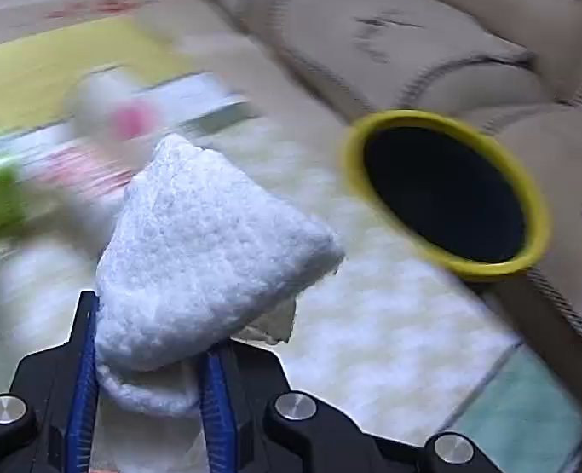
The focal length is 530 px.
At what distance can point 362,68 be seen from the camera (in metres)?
1.260

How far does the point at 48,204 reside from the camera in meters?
0.308

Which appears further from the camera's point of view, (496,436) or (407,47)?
(407,47)

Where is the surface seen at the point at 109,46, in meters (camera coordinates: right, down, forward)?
(-0.166, -0.180, 0.450)

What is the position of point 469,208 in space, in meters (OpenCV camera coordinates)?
(0.221, -0.029, 0.619)

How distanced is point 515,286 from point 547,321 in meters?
0.105

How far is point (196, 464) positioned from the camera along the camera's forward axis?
0.370ft

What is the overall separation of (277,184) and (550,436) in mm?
267

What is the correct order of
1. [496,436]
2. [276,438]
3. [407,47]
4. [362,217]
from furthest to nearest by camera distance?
[407,47], [362,217], [496,436], [276,438]

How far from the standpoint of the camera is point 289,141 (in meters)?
0.429

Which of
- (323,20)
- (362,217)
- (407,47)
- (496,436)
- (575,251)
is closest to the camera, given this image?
(496,436)

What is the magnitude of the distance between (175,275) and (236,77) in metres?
1.472

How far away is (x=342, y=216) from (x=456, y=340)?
122 mm

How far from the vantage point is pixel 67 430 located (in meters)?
0.068

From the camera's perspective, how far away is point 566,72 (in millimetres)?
1337

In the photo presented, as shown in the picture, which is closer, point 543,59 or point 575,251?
point 575,251

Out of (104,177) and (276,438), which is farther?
(104,177)

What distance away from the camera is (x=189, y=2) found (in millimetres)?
1833

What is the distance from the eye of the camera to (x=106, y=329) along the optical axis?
9.4 cm

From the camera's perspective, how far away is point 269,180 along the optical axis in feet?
1.281

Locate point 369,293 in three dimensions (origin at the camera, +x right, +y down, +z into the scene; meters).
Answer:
(0.052, 0.037, 0.337)

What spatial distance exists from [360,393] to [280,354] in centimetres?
5.1

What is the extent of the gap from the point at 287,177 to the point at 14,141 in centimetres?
20.0
